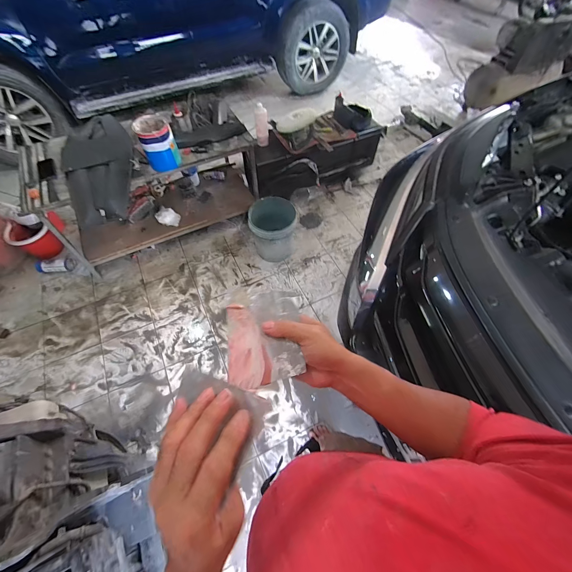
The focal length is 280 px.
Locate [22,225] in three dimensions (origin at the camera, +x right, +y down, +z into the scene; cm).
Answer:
(-196.3, -44.8, 208.1)

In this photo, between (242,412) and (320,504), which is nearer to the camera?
(242,412)

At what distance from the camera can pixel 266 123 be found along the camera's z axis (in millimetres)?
2122

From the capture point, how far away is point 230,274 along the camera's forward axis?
6.345 feet

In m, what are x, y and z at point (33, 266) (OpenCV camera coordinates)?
(-1.787, -0.141, 1.977)

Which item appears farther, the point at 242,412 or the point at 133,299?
the point at 133,299

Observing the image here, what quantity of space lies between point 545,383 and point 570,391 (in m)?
0.04

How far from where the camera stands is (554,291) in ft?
1.87

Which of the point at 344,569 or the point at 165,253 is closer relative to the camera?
the point at 344,569

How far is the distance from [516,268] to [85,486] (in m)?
1.21

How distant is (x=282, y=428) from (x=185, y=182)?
74.86 inches

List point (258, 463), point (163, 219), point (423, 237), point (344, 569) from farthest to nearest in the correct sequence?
point (163, 219) → point (258, 463) → point (423, 237) → point (344, 569)

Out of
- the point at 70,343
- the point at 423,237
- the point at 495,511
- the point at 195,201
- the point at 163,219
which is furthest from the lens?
the point at 195,201

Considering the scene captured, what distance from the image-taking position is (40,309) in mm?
1852

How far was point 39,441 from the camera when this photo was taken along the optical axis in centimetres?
73.8

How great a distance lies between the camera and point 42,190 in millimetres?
1514

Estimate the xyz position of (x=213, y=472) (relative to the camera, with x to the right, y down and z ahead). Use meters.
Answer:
(-0.057, 0.146, 0.218)

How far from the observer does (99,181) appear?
5.052ft

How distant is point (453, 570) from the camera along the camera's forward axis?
0.18 meters

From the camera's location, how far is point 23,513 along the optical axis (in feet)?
2.08

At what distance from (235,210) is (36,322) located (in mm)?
1527

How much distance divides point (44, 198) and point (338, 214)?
191.4 cm

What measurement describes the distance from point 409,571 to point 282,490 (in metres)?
0.25
